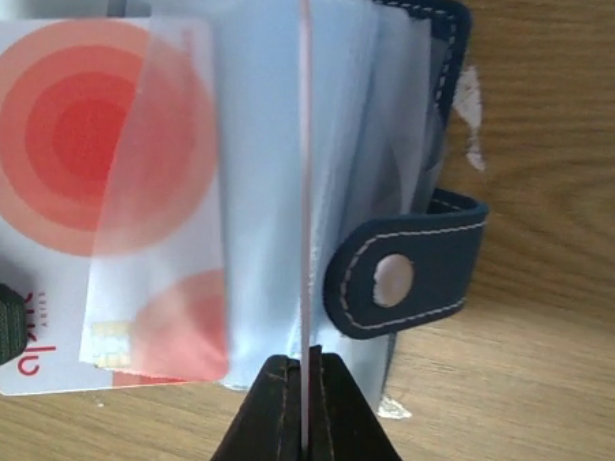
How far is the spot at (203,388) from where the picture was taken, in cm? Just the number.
15.5

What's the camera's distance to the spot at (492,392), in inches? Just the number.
5.2

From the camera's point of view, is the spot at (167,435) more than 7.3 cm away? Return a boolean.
True

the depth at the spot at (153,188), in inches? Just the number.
4.6

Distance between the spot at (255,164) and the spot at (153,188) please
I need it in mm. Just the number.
24

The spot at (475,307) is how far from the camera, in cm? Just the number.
12.8

